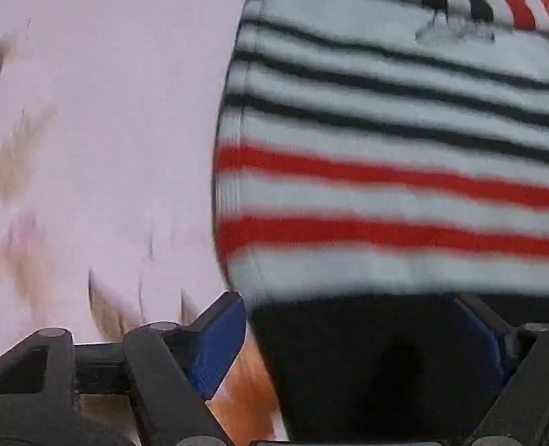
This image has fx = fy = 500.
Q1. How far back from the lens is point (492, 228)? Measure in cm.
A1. It's roughly 20.6 centimeters from the lens.

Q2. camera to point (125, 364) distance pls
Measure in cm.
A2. Maybe 9.3 centimeters.

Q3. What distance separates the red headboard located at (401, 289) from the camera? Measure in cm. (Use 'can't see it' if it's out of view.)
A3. can't see it

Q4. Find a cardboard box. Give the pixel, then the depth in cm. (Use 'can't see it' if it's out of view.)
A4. can't see it

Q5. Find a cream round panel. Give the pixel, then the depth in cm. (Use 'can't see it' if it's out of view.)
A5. can't see it

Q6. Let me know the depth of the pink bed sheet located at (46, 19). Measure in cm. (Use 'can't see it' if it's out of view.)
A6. Approximately 24.6 centimeters.

